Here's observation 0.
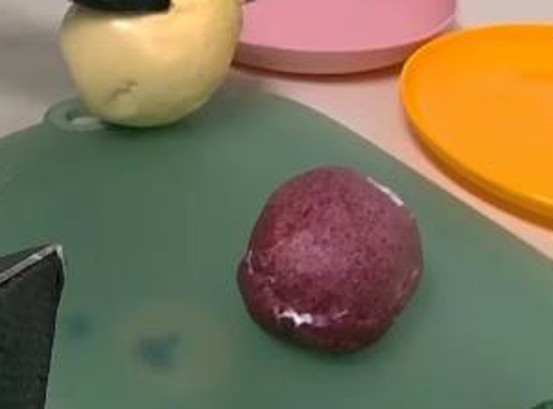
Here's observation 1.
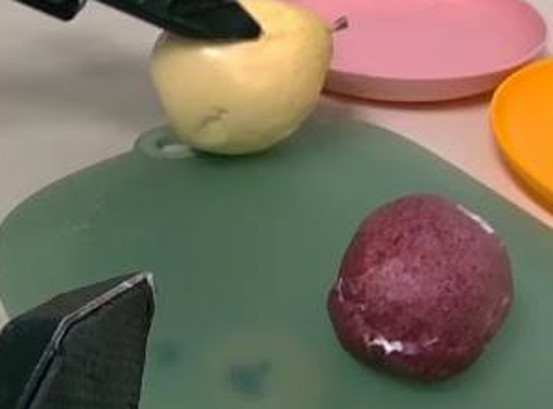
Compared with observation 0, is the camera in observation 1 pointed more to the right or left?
left
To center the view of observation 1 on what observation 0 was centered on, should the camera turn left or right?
right
